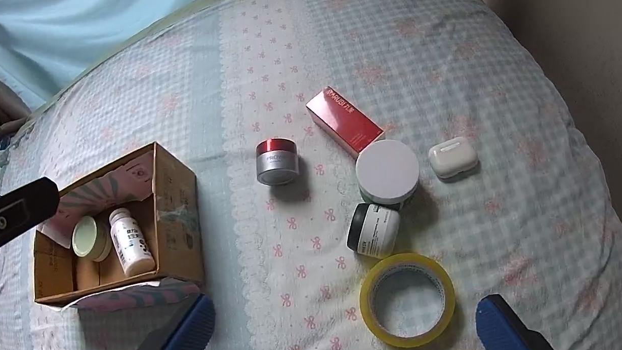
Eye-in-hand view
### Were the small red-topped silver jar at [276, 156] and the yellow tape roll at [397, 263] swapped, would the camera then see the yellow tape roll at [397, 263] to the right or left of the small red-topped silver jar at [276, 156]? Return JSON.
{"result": "left"}

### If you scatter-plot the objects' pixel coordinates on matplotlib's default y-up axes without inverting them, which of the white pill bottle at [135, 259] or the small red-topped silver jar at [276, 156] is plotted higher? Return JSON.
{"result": "the white pill bottle"}

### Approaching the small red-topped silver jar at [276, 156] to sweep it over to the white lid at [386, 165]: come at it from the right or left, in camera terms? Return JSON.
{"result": "left"}

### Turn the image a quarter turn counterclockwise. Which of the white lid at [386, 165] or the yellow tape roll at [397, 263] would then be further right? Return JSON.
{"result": "the yellow tape roll"}

